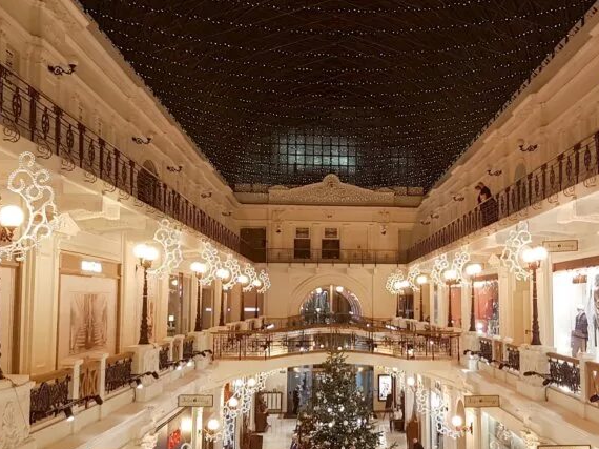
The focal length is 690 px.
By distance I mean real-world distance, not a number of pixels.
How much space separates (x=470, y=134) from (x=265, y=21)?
33.7 feet

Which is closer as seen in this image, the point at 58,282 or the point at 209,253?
the point at 58,282

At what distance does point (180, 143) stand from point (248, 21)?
235 inches

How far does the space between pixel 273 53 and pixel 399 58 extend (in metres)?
5.79

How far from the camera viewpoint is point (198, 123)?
31.9m

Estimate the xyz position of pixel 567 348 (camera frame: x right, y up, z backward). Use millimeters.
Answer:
(6784, -3134, -16935)

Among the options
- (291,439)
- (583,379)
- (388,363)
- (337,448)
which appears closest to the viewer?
(583,379)

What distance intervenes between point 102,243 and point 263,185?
31.2 m

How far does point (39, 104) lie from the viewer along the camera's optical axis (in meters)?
12.9

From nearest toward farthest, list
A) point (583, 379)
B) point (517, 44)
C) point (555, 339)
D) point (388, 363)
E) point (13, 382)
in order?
point (13, 382)
point (583, 379)
point (555, 339)
point (517, 44)
point (388, 363)

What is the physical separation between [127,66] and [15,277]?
1011cm

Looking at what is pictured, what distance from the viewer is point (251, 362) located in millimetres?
22345

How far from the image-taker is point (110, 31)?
66.4 ft

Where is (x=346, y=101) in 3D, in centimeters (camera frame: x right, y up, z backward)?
(290, 752, -4194)

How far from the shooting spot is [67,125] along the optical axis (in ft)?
41.9

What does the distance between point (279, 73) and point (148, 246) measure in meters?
23.1

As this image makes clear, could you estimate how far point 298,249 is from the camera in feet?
157

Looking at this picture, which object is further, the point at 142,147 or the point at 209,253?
the point at 142,147

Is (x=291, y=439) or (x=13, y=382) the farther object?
(x=291, y=439)

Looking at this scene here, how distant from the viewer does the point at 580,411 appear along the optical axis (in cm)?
1041

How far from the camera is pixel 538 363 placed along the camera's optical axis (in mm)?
12627

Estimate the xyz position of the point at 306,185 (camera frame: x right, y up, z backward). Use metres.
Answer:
(0.53, 2.73, -48.41)

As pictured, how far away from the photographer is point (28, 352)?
42.7 feet
